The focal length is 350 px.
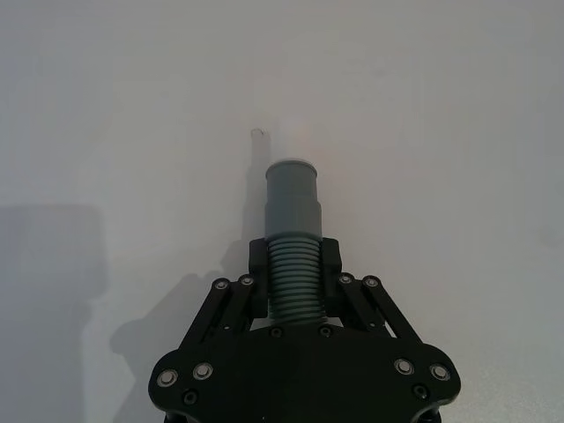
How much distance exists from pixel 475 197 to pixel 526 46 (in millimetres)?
155

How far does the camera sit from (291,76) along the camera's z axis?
0.726 ft

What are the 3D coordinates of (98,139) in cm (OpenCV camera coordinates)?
(-9.9, -4.0, 18.6)

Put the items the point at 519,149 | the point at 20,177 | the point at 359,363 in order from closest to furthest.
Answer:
the point at 359,363
the point at 20,177
the point at 519,149

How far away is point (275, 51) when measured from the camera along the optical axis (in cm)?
22.7

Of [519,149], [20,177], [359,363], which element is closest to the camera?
[359,363]

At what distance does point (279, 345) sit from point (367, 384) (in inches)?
1.13

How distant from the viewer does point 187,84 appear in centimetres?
20.8

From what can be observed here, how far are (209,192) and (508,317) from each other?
0.170 m

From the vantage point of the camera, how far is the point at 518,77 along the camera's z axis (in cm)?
25.2

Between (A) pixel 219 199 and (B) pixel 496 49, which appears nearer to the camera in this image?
(A) pixel 219 199

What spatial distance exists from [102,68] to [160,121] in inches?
2.01

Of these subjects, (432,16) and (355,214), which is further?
(432,16)

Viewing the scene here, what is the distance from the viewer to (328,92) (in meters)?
0.220

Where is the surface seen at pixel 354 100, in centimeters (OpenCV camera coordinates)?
(4.7, -7.2, 22.1)

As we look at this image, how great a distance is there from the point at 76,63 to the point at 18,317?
0.143m

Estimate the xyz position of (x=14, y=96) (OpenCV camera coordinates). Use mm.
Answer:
(-147, -64, 189)

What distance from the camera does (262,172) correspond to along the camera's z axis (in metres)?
0.193

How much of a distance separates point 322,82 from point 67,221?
16.7 centimetres

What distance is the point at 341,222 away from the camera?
0.188 meters

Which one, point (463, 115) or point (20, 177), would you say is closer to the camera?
point (20, 177)

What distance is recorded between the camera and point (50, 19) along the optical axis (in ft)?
0.693

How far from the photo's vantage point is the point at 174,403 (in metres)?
0.093
